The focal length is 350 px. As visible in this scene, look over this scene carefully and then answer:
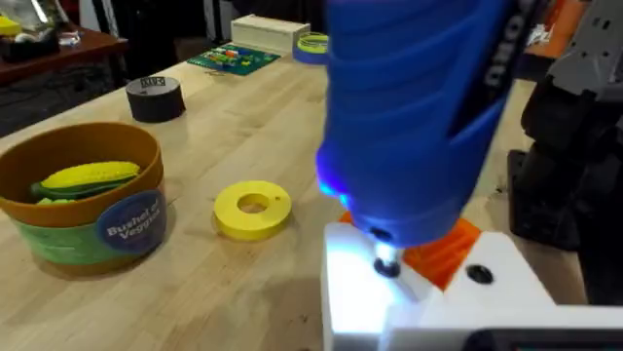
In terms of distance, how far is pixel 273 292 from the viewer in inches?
13.17

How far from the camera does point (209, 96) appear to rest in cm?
68.0

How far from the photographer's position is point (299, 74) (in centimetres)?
79.5

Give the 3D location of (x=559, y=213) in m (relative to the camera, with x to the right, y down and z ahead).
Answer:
(0.304, 0.041, 0.430)

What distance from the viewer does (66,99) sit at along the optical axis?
266.1 cm

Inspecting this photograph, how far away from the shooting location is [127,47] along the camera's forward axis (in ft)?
4.30

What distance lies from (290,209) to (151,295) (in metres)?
0.17

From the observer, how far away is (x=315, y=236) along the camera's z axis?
0.40 m

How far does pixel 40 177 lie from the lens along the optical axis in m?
0.36

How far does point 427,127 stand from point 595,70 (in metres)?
0.35

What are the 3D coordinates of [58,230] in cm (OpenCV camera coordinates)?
(-20.2, 4.1, 28.6)

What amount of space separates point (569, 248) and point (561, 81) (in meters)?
0.18

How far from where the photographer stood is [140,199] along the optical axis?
12.38 inches

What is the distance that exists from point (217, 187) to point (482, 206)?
341 mm

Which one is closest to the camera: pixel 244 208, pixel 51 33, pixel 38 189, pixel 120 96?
pixel 38 189

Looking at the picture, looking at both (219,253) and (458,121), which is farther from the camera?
(219,253)

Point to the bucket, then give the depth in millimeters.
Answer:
(83,209), 279 millimeters

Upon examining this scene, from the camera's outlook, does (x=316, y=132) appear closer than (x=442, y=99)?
No
